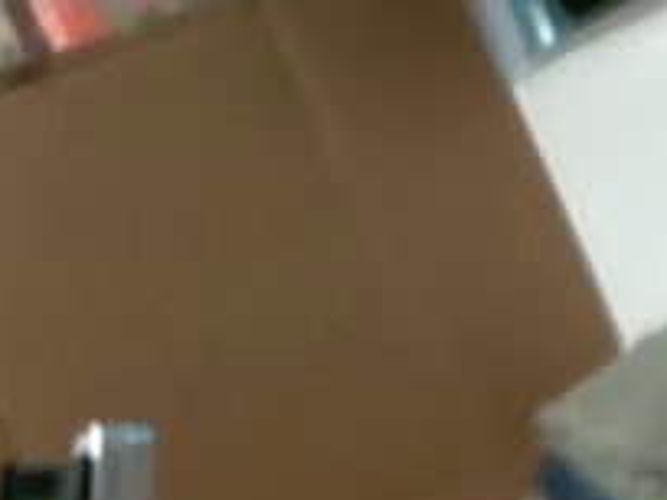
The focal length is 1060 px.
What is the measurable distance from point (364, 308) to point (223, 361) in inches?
5.80

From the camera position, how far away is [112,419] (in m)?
1.035

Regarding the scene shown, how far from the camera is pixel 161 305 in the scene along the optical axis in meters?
1.047

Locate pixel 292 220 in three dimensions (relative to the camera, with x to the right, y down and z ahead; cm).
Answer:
(-3.6, -3.0, 107.8)

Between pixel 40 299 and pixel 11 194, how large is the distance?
9.9 cm

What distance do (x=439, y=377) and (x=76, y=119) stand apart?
43.7cm

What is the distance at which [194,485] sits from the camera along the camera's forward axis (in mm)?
1051

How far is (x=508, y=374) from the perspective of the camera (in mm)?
1124

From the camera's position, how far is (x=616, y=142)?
1.011m

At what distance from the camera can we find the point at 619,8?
97.3 cm

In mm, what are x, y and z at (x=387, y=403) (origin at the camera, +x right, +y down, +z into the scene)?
(59, 156, 1094)

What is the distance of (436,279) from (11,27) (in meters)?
0.505

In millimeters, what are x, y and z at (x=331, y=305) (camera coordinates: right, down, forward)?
(3, 55, 1083)

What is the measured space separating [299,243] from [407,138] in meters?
0.157

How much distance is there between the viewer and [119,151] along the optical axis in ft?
3.422

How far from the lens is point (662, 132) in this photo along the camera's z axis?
3.087 ft

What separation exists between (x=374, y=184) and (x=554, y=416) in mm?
375

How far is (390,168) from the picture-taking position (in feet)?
3.614
